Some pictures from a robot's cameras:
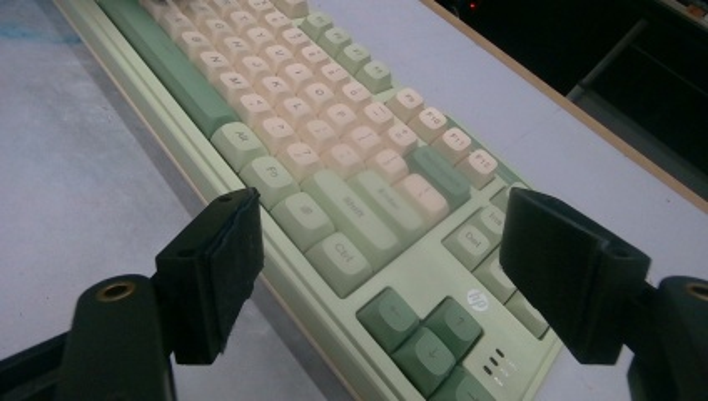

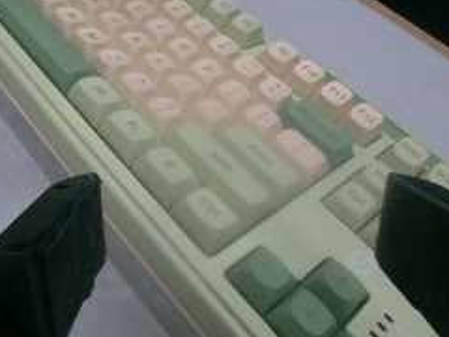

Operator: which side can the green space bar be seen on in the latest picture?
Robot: left
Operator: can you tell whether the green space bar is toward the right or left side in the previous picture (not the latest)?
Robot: left
